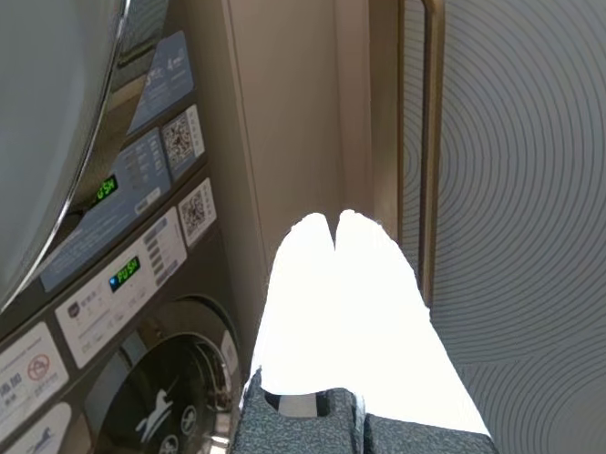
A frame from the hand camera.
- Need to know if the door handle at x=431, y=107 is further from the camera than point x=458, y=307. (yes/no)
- No
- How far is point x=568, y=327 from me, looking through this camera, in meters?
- 0.940 metres
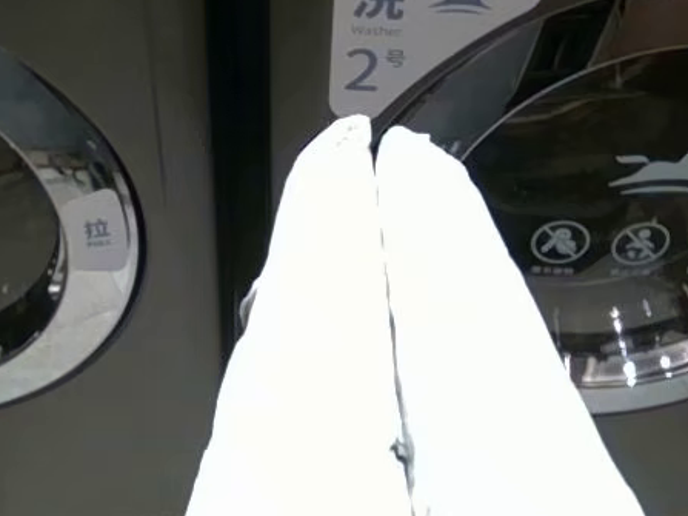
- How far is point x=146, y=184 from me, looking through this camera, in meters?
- 0.887 metres
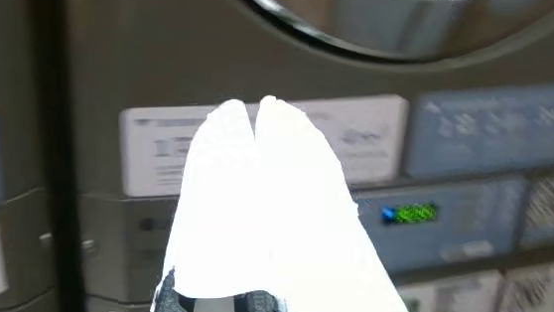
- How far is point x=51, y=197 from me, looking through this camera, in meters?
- 0.673 metres
